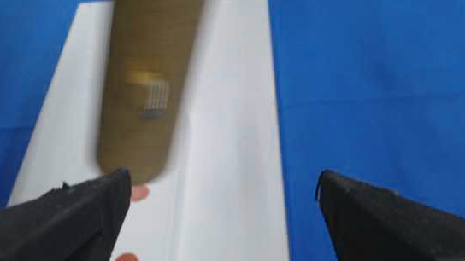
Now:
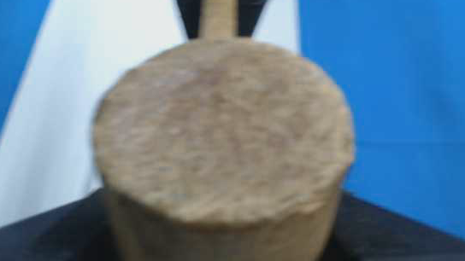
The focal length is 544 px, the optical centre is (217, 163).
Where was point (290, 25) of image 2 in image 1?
[266, 22]
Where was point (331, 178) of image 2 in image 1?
moved
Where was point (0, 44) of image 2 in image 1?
[35, 48]
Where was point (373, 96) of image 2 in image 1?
[332, 68]
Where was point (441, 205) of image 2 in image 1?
[385, 137]
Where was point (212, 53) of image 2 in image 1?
out of view
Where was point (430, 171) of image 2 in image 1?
[376, 115]
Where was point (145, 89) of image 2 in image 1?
out of view
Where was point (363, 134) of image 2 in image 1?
[325, 93]
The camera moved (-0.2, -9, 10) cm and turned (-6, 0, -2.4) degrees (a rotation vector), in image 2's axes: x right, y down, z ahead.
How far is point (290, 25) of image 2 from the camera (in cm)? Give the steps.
In image 1: (266, 22)
Lens distortion: small
Without the rotation = (266, 22) rotated by (6, 0, 2.4) degrees = (275, -38)
Shift in y = -38 - 25 = -63 px
Pixels from centre = -38 - 163 = -201 px
Depth = (focal length * move down - pixels from centre * move ahead) / shift = (544 * (-9) - (-201) * 10) / (-63) = (-4896 - (-2010)) / (-63) = -2886 / (-63) = 45.8 cm
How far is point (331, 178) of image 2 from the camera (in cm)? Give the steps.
In image 1: it moved, so can't triangulate
Depth by eye: about 7.8 cm
